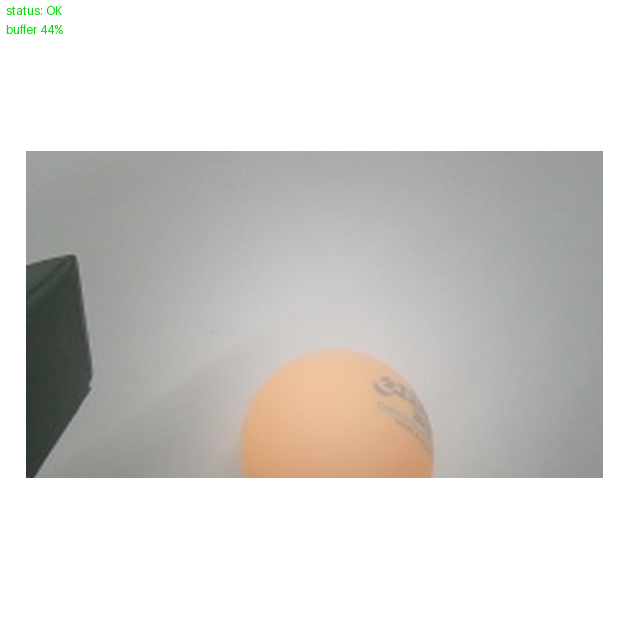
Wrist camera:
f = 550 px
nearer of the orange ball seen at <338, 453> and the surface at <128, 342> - The orange ball seen at <338, 453>
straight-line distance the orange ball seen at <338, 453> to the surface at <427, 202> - 10.8 centimetres
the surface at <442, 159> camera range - 19.6 centimetres
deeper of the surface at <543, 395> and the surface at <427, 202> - The surface at <427, 202>
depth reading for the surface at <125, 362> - 14.0 centimetres
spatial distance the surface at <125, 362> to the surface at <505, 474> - 10.1 centimetres
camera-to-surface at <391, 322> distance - 16.1 centimetres
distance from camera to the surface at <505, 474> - 14.6 centimetres
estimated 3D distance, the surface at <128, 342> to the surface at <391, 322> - 7.3 centimetres
